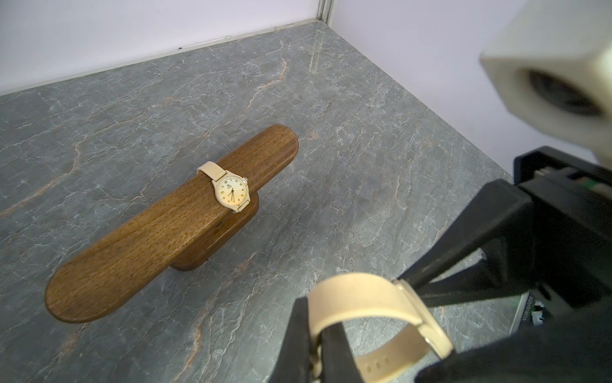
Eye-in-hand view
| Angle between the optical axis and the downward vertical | 32° |
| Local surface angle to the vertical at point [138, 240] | 76° |
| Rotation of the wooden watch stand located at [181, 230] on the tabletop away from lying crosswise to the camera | 50° |
